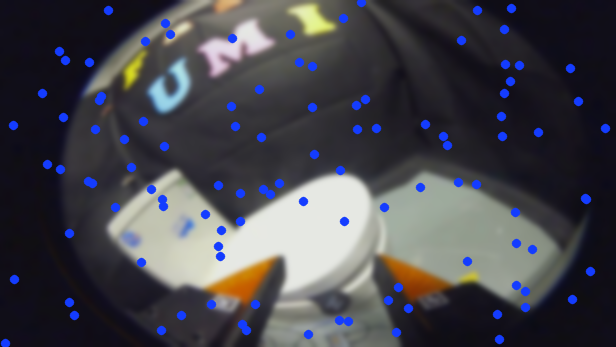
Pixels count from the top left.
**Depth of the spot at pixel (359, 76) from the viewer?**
30.7 inches

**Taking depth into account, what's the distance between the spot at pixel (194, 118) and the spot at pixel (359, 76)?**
35.7 inches

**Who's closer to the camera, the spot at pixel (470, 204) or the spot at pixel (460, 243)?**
the spot at pixel (460, 243)

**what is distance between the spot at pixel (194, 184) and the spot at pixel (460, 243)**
54.4 inches

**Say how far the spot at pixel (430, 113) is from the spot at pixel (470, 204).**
23.9 inches

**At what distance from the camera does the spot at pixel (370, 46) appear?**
27.2 inches

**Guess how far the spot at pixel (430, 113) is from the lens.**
30.8 inches

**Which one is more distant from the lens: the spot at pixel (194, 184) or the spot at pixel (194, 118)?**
the spot at pixel (194, 184)

